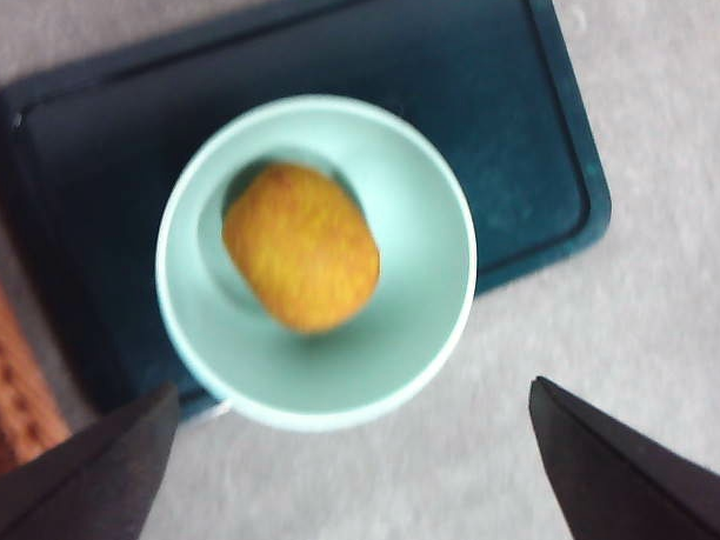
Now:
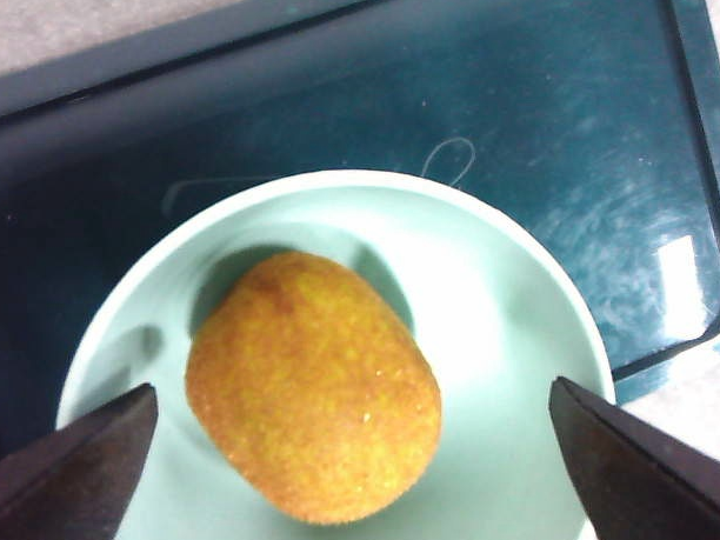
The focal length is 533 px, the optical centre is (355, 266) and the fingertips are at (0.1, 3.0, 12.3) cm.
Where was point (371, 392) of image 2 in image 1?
[336, 238]
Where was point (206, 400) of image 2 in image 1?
[238, 240]
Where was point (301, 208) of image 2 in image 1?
[293, 130]
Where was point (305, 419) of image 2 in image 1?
[297, 251]
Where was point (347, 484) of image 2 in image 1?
[321, 295]
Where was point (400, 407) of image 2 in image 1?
[354, 250]
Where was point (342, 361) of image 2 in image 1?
[319, 218]
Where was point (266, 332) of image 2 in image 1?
[275, 199]
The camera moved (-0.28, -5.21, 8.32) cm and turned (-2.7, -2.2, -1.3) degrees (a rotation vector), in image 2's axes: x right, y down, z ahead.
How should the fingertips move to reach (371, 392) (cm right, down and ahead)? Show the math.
Match in image 1: (336, 238)
Lens distortion: small
Without the rotation = (336, 238) rotated by (2.7, 2.2, 1.3) degrees = (357, 213)
Disparity in y = 213 − 392 = -179 px
Pixels from centre = 213 − 266 = -53 px
Depth = (focal length × move down − pixels from centre × move ahead) / disparity = (533 × (-5.21) − (-53) × 8.32) / (-179) = (-2776.93 − (-440.96)) / (-179) = -2335.97 / (-179) = 13.1 cm
Right of the camera = (x − centre x) × depth / focal length = (371 − 355) × 13.1 / 533 = 0.4 cm
Down from the camera = (y − centre y) × depth / focal length = (392 − 266) × 13.1 / 533 = 3.1 cm
Offset = (right, down, depth) − fingertips = (0.4, 3.1, 13.1) − (0.1, 3.0, 12.3) = (0.3, 0.1, 0.8) cm
Between the fingers? maybe
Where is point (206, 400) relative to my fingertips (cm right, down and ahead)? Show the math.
Match in image 1: (238, 240)
Lens distortion: small
Without the rotation = (238, 240) rotated by (2.7, 2.2, 1.3) degrees = (260, 213)
Disparity in y = 213 − 400 = -187 px
Pixels from centre = 213 − 266 = -53 px
Depth = (focal length × move down − pixels from centre × move ahead) / disparity = (533 × (-5.21) − (-53) × 8.32) / (-187) = (-2776.93 − (-440.96)) / (-187) = -2335.97 / (-187) = 12.5 cm
Right of the camera = (x − centre x) × depth / focal length = (206 − 355) × 12.5 / 533 = -3.5 cm
Down from the camera = (y − centre y) × depth / focal length = (400 − 266) × 12.5 / 533 = 3.1 cm
Offset = (right, down, depth) − fingertips = (-3.5, 3.1, 12.5) − (0.1, 3.0, 12.3) = (-3.6, 0.1, 0.2) cm
Between the fingers? maybe
